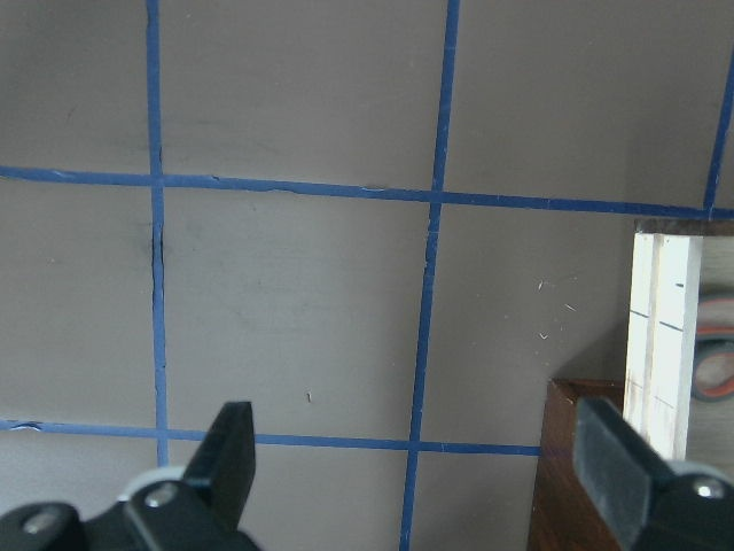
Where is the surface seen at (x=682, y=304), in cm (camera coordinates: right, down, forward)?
(18.0, 1.8, 31.4)

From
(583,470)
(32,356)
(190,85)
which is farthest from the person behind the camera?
(32,356)

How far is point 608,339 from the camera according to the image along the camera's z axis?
1.618 ft

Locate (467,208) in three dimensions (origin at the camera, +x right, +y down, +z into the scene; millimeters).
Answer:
(79, -57, 465)

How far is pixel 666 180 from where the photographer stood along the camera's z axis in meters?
0.463

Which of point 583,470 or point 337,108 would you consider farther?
point 337,108

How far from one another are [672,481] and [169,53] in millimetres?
457

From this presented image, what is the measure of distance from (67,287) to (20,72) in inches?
7.12

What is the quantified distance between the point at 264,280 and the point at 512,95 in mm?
264

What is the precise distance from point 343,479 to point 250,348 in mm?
158

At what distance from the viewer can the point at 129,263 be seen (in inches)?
18.46

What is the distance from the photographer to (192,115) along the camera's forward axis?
44.4 cm

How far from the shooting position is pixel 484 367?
0.497m

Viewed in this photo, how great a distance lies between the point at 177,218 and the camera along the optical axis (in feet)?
1.514

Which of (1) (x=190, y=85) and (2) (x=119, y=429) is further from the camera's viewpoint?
(2) (x=119, y=429)

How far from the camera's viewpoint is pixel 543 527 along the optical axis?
497 mm

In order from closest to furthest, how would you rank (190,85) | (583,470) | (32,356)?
(583,470), (190,85), (32,356)

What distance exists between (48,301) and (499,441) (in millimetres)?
432

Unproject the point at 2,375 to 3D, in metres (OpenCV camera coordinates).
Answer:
(-0.342, 0.093, 0.489)

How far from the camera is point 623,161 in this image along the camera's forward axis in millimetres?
459

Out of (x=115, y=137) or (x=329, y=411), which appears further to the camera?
(x=329, y=411)

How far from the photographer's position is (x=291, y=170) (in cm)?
45.5

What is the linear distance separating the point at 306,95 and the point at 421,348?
9.52 inches
